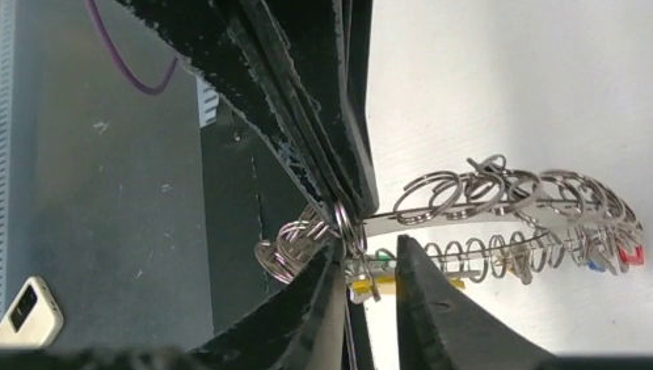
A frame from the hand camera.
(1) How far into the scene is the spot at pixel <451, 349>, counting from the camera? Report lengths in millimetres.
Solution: 76
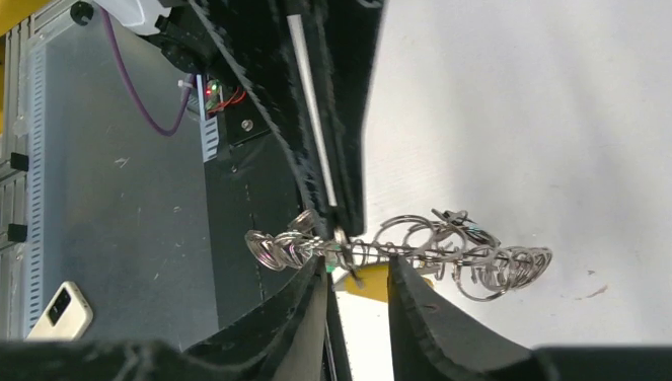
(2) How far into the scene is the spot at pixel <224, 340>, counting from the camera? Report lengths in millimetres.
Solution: 77
